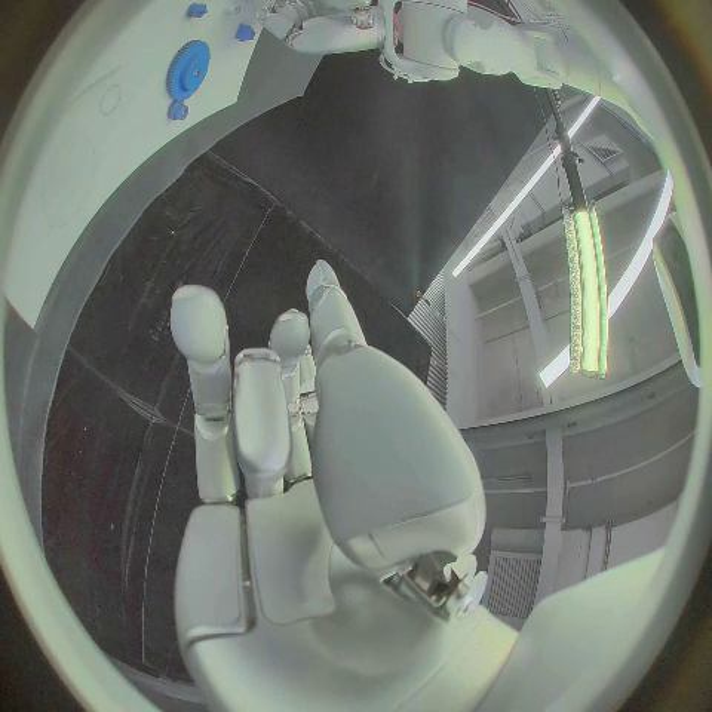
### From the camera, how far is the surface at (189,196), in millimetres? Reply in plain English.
From the viewpoint of this photo, the surface at (189,196) is 572 millimetres away.

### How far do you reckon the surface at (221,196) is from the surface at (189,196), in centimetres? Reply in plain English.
The estimated distance from the surface at (189,196) to the surface at (221,196) is 14.5 centimetres.

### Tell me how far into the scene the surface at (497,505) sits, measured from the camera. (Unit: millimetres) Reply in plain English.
From where the picture was taken, the surface at (497,505) is about 1576 millimetres away.

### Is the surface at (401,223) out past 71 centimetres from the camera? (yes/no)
Yes

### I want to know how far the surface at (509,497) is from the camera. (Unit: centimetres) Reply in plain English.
The camera is separated from the surface at (509,497) by 152.5 centimetres.

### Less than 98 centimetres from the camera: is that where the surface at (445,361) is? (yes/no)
No

